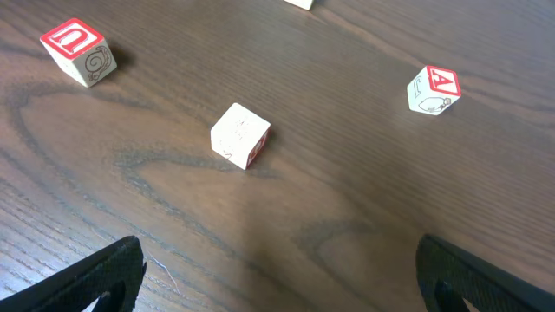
Prompt: If the photo were rotated 180 degrees, would the pale cube @ (434, 89) be to the right or left of the white cube @ (75, 46)?
A: left
B: right
Response: A

Prompt: In this frame rotated by 180 degrees, is the pale cube @ (434, 89) to the left or right of the white cube @ (75, 46)?
A: left
B: right
Response: A

